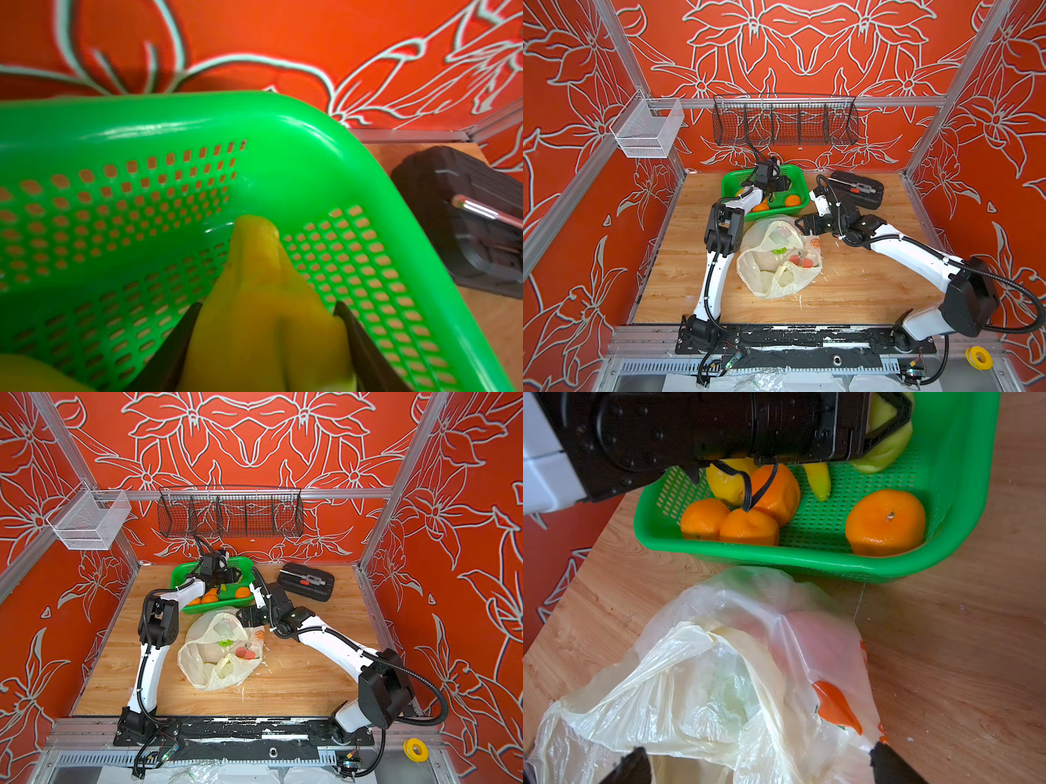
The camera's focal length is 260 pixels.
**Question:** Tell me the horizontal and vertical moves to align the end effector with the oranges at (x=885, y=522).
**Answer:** I'd say 121 millimeters to the right and 50 millimeters up.

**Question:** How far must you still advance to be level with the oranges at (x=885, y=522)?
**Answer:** 190 millimeters or so.

